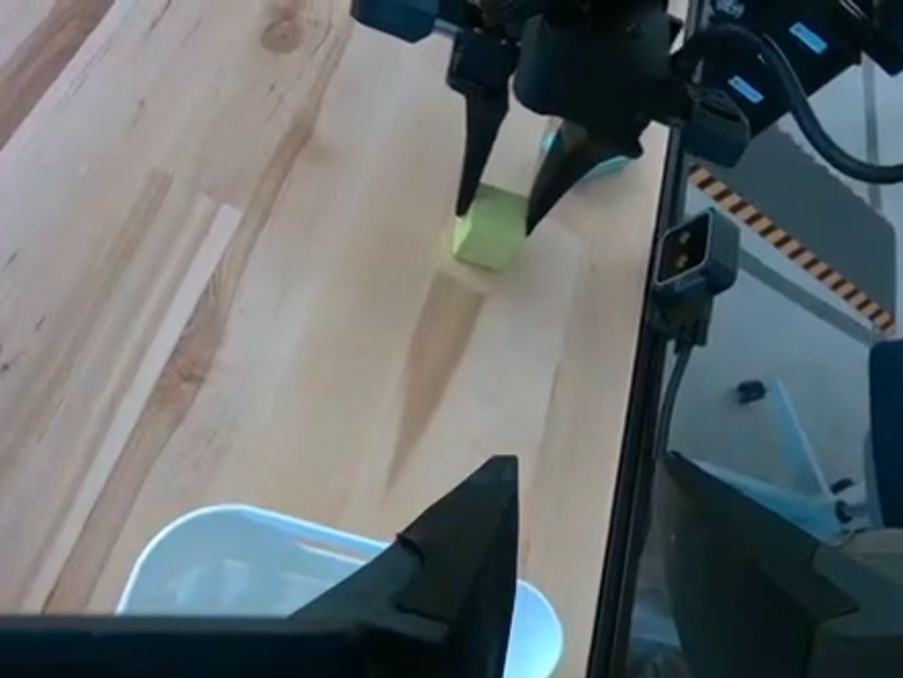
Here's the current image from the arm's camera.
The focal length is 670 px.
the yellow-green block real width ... 0.035 metres
